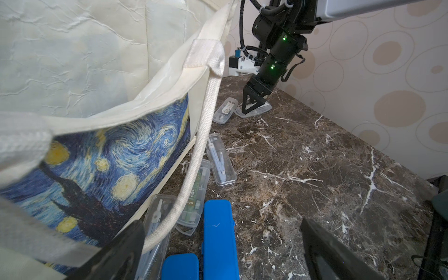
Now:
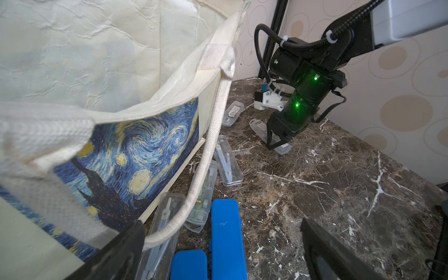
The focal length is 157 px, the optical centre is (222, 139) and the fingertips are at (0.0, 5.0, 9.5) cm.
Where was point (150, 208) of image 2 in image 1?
[138, 213]
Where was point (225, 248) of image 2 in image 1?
[217, 250]
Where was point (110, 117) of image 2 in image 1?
[76, 126]
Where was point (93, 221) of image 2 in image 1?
[60, 241]
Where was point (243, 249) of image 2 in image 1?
[236, 251]
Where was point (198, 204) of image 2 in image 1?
[190, 205]
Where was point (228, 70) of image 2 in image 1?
[216, 67]
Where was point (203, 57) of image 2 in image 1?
[190, 53]
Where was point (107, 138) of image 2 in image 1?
[85, 142]
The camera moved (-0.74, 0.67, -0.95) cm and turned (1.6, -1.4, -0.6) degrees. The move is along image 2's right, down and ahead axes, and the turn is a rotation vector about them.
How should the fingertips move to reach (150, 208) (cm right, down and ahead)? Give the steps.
Match in image 1: (138, 213)
Lens distortion: small
Without the rotation = (138, 213) rotated by (-1.6, 1.4, 0.6) degrees = (141, 217)
Parallax in x = 141 - 150 = -9 px, too small to triangulate
Depth by eye: about 26.4 cm
Right of the camera: about -12.1 cm
Down from the camera: about 11.0 cm
Offset = (right, down, depth) - fingertips = (-12.1, 11.0, 26.4) - (0.0, 5.0, 9.5) = (-12.1, 6.0, 16.9) cm
Is that point where the fingertips would close? no
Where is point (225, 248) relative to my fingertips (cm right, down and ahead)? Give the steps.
Match in image 1: (217, 250)
Lens distortion: small
Without the rotation = (217, 250) rotated by (-1.6, 1.4, 0.6) degrees = (220, 257)
Parallax in y = 257 - 248 = 9 px, too small to triangulate
Depth by eye: about 24.4 cm
Right of the camera: about 0.4 cm
Down from the camera: about 15.9 cm
Offset = (right, down, depth) - fingertips = (0.4, 15.9, 24.4) - (0.0, 5.0, 9.5) = (0.4, 10.9, 14.9) cm
Is that point where the fingertips would close? no
